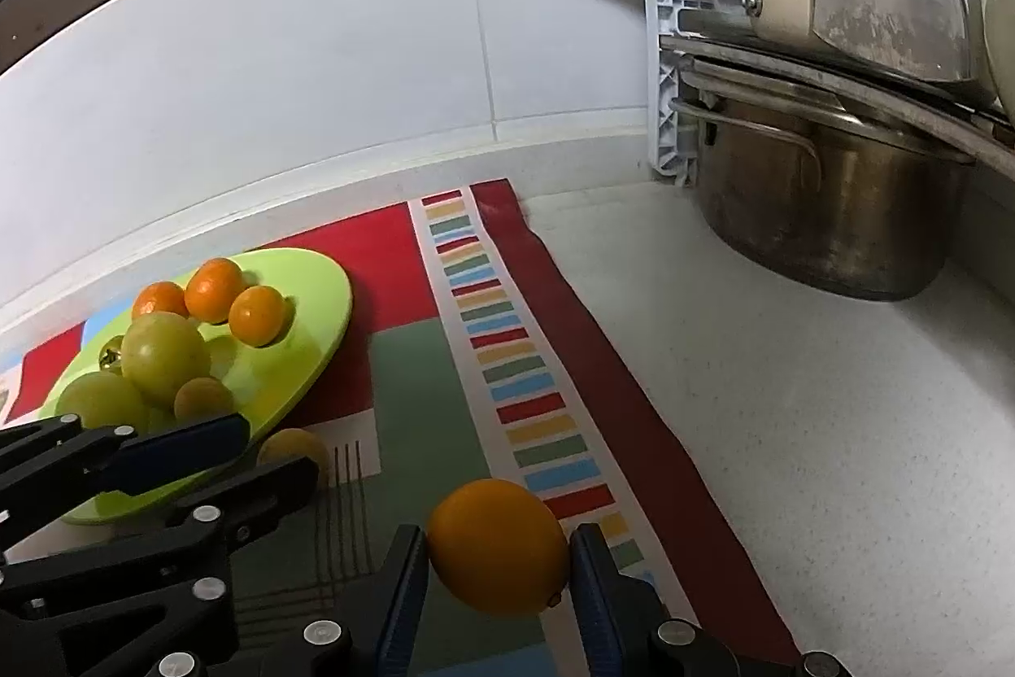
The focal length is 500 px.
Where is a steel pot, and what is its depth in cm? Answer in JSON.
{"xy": [840, 201], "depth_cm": 20.4}
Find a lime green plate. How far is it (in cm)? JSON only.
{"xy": [271, 377], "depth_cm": 22.0}
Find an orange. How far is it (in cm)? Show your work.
Pixel: (497, 546)
Endpoints: (497, 479), (497, 613)
Size in pixels = 613 - 479 = 134 px
Real size ≈ 3.2 cm
Depth = focal length · real size / size in pixels = 500 · 3.2 / 134 = 11.9 cm
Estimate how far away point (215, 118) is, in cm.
26.9
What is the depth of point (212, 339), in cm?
26.2
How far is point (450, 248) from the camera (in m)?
0.301
